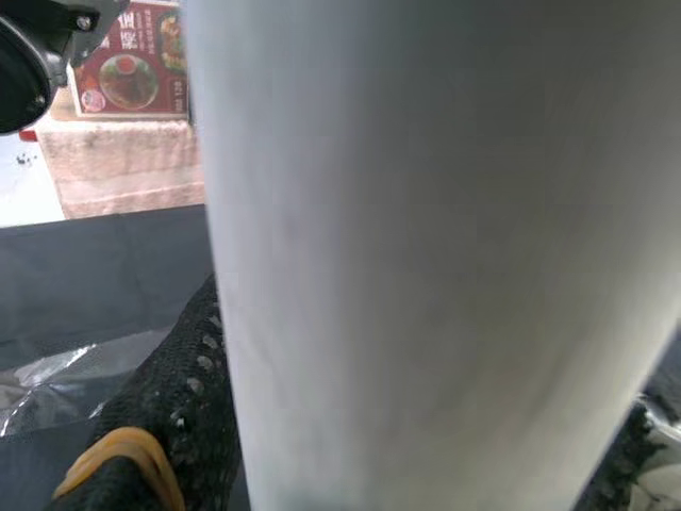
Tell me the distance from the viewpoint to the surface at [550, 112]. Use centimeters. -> 3.9 cm
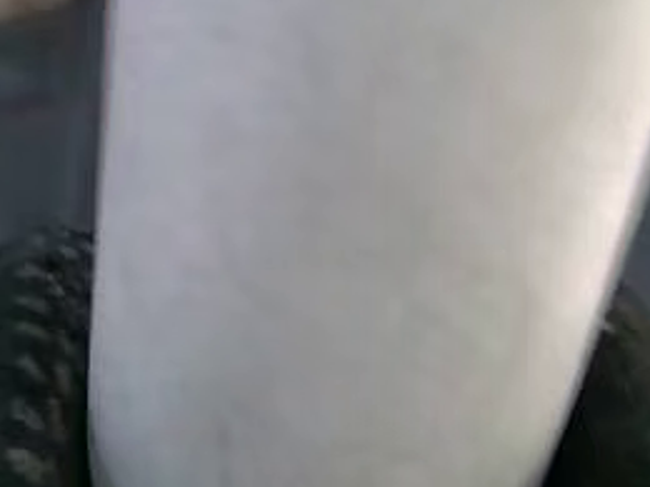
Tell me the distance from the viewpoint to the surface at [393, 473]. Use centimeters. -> 6.3 cm
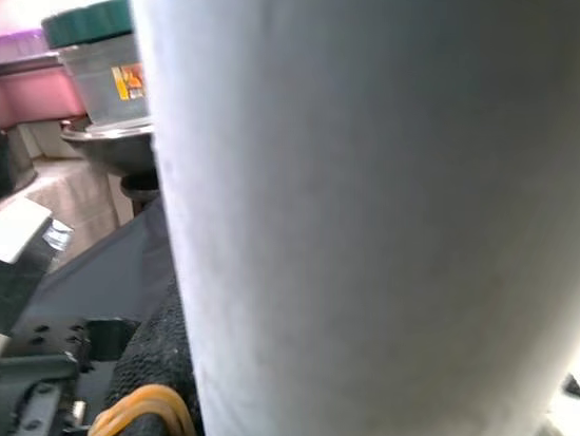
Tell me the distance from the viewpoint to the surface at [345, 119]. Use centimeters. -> 4.2 cm
